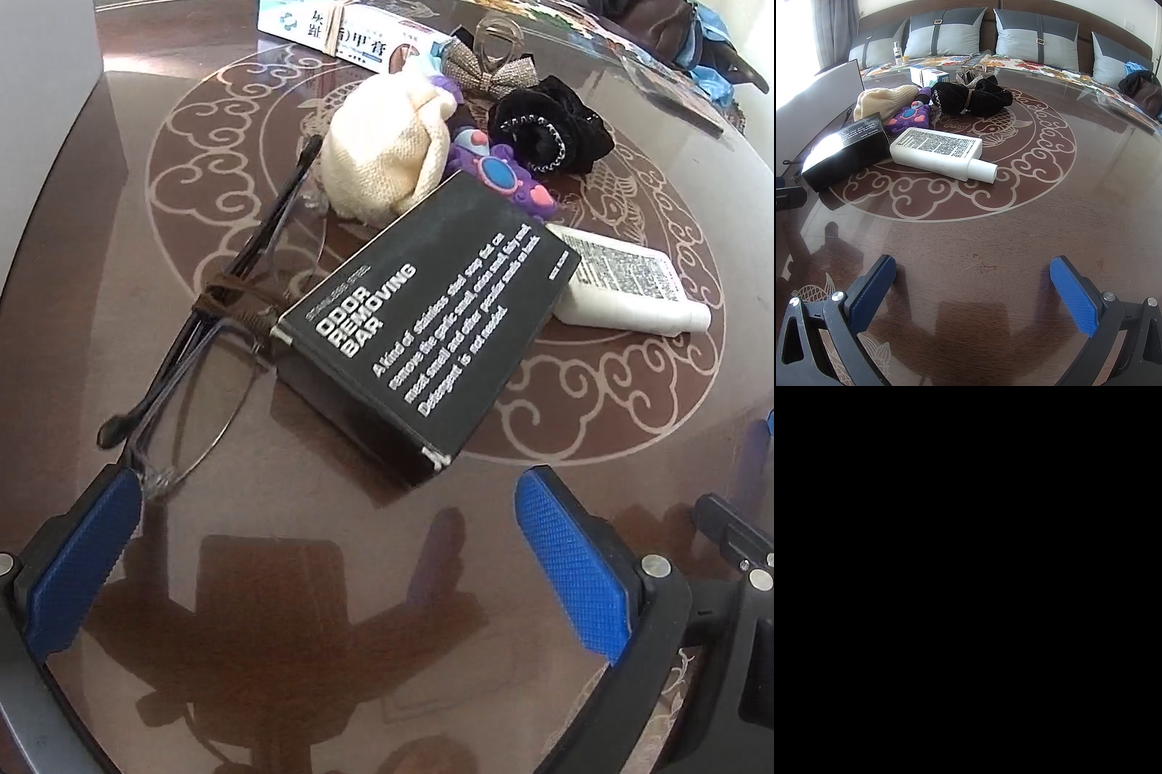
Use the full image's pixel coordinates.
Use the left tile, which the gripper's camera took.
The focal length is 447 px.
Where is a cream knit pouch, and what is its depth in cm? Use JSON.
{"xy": [384, 150], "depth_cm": 14.5}
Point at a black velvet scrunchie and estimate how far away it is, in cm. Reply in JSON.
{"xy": [547, 129], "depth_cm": 18.3}
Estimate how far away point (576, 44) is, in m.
0.41
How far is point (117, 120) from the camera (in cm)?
20.9
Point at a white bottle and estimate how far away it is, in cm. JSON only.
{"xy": [627, 282], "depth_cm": 16.8}
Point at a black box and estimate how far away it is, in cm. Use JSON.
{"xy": [420, 324], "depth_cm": 12.1}
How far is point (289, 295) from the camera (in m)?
0.16
